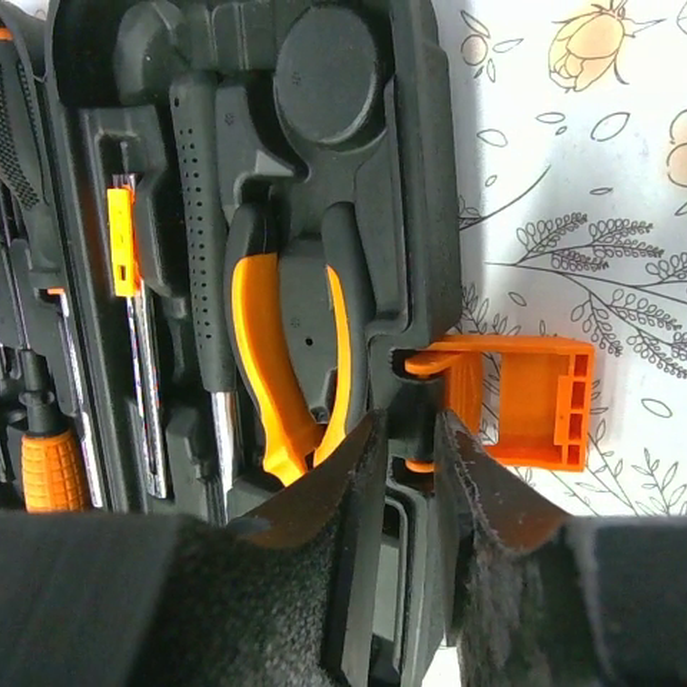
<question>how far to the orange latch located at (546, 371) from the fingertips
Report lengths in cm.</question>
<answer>4.1 cm</answer>
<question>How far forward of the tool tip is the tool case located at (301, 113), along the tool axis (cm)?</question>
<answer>7.2 cm</answer>
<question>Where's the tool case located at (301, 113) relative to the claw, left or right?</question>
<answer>left</answer>
